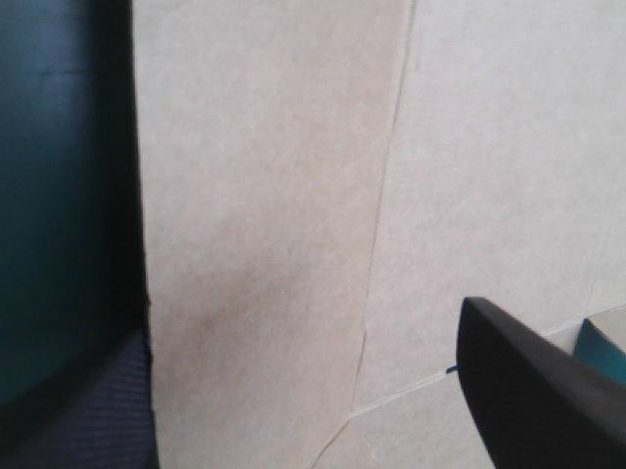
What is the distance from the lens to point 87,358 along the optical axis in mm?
91

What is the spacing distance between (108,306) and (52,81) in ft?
0.20

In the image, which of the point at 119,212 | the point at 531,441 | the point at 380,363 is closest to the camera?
the point at 531,441

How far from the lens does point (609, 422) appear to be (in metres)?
0.07

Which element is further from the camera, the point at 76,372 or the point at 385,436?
the point at 385,436

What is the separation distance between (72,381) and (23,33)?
2.93 inches

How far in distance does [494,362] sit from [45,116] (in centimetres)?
11.2

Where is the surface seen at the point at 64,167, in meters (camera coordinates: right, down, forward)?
(-0.059, -0.010, 0.118)

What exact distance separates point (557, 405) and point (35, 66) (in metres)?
0.12

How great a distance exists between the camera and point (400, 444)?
9.34 inches

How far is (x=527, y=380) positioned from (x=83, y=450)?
0.07 meters

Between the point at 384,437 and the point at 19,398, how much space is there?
187mm

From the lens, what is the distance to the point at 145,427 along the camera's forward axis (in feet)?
0.34

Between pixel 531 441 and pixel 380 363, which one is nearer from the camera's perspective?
pixel 531 441

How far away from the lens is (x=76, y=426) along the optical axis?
0.08 m

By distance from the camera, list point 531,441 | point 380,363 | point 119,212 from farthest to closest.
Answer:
point 380,363 → point 119,212 → point 531,441

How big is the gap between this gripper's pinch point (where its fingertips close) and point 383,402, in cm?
11.9

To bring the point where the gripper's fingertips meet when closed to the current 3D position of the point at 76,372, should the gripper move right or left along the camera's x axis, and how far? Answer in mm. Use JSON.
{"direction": "left", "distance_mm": 42}

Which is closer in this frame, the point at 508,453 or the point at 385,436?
the point at 508,453

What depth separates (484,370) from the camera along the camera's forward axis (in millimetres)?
104

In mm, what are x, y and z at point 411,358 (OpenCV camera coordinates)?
(47, 67, 221)

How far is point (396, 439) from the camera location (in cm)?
23.4

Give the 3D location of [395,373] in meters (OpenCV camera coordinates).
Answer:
(0.039, 0.074, 0.219)

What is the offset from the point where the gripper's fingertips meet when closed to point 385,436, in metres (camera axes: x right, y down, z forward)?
(0.034, 0.075, 0.109)

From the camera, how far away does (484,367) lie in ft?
0.34

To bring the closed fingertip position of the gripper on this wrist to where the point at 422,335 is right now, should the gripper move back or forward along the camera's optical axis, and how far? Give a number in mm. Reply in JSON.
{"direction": "forward", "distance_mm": 101}

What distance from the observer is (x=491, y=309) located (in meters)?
0.11
